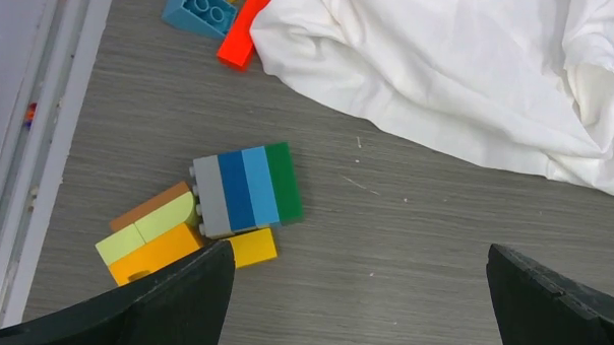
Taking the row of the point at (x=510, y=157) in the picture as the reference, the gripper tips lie below it.
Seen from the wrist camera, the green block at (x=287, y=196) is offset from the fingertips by 6.1 centimetres left.
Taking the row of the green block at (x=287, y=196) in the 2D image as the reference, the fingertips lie below it.
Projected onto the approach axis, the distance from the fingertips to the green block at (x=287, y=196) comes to 14.7 centimetres.
